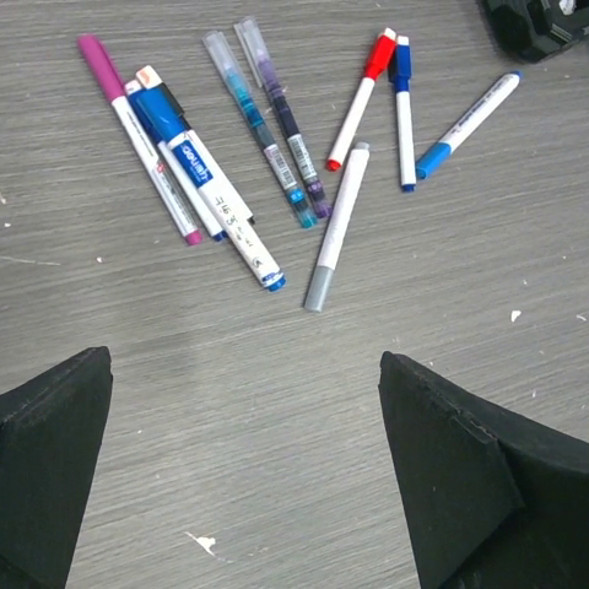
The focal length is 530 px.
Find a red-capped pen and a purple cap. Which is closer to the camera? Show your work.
Red-capped pen: at (381, 55), depth ≈ 36.9 cm
Purple cap: at (91, 49), depth ≈ 31.8 cm
Depths: 31.8 < 36.9
Answer: purple cap
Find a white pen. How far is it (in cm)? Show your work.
Location: (358, 153)
Opposite edges: (311, 311), (363, 142)
Size in pixels = √((363 − 311)² + (311 − 142)²) = 177 px
Real size ≈ 12.2 cm
Distance = focal length × real size ÷ size in pixels = 530 × 12.2 ÷ 177 = 36.5 cm
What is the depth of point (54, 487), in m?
0.11
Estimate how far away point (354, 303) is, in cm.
36.8
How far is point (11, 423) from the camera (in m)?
0.09
